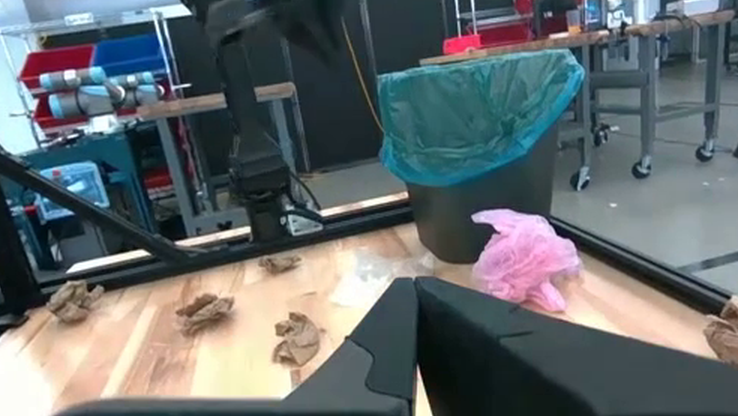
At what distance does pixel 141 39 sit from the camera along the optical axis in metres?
4.553

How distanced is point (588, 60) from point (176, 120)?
2.698m

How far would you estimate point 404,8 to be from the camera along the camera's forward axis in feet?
16.214

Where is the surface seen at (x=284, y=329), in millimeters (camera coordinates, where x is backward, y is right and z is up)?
(-494, -87, -124)

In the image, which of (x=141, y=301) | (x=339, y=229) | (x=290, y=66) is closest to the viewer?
(x=141, y=301)

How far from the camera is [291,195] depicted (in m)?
0.774

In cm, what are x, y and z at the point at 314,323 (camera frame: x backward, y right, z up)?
(-52.6, -6.0, -12.6)

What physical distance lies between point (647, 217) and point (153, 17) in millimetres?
4583

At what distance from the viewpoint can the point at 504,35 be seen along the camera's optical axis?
4873mm

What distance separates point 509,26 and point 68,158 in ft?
13.599

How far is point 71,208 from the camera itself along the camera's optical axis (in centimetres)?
68.3

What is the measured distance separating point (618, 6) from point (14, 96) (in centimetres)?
509.5

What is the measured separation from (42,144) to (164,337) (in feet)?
7.885

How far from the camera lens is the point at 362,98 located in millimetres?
5025

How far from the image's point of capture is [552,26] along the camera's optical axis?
4.637m

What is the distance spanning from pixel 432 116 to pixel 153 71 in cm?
458.2

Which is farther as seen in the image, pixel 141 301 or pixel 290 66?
pixel 290 66

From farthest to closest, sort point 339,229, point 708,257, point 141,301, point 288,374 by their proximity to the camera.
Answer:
point 708,257 → point 339,229 → point 141,301 → point 288,374

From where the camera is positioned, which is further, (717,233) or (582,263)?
(717,233)

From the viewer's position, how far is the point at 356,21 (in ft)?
16.028

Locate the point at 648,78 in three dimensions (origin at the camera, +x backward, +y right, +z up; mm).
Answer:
(-3225, 1862, 859)

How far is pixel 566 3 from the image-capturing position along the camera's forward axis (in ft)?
14.939

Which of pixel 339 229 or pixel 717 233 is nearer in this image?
pixel 339 229
